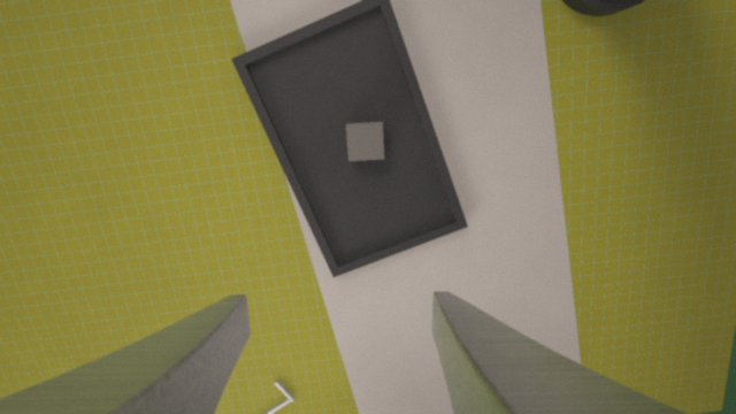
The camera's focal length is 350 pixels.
Which of the block at pixel x=365, y=140 and the hex key at pixel x=284, y=401 is at the greater distance from the camera? The hex key
How far does the spot at pixel x=702, y=335 lie from the point of view of this shot? 344 mm
Distance from camera to the tray at pixel x=311, y=137: does it exceed 400 mm? (yes/no) No
What depth would a depth sensor at the camera report for the spot at pixel x=659, y=183? 306 mm
Which of these is closer to the viewer: the spot at pixel x=0, y=8 or the spot at pixel x=700, y=183? The spot at pixel x=0, y=8
Between the block at pixel x=365, y=140 and the tray at pixel x=311, y=137, how far is it? 52 mm
Is the spot at pixel x=653, y=130 at less than 180 mm from the camera? (yes/no) No
